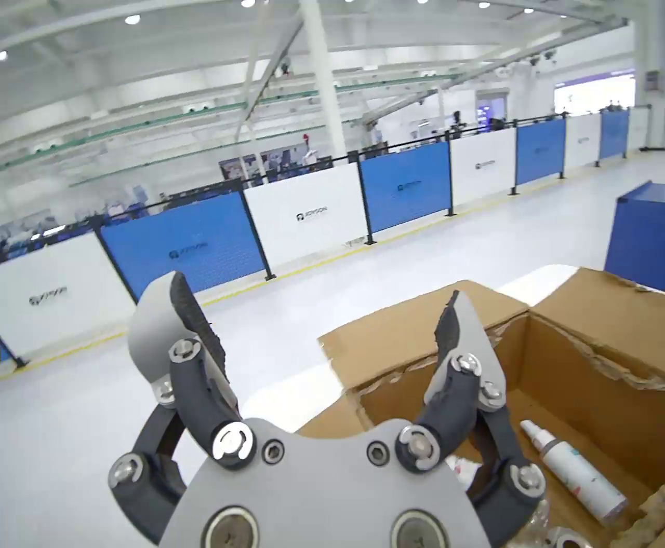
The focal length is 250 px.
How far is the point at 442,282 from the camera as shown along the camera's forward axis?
206.4cm

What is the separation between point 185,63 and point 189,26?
0.807 meters

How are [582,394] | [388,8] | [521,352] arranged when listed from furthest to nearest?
[388,8] > [521,352] > [582,394]

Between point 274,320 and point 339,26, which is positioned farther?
point 339,26

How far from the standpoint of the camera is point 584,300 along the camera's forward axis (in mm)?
347

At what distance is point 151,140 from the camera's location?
7.467 metres

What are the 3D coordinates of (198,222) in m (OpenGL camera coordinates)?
(-1.293, 0.587, -2.544)

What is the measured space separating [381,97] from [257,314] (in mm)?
8804

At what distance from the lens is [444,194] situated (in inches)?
138.40

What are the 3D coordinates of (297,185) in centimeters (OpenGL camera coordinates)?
(-28.6, 106.3, -278.0)

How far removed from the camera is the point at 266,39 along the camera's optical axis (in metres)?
5.301

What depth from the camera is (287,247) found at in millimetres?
2934

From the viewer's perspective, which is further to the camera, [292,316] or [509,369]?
[292,316]

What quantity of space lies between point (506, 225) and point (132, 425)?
3.928 meters

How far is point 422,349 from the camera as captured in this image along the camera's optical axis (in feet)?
1.120

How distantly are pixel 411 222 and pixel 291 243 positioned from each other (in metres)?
1.900

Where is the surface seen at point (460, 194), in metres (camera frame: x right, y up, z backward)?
(2.024, 1.251, -3.605)

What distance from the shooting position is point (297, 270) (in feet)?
9.713

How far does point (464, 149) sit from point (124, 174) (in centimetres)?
953.2

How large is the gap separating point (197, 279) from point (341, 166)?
207.7 centimetres

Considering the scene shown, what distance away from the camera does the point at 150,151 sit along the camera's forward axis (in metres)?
7.706

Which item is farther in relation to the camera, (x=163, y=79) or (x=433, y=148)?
(x=163, y=79)

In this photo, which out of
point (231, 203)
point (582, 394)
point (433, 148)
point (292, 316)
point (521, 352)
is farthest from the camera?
point (433, 148)
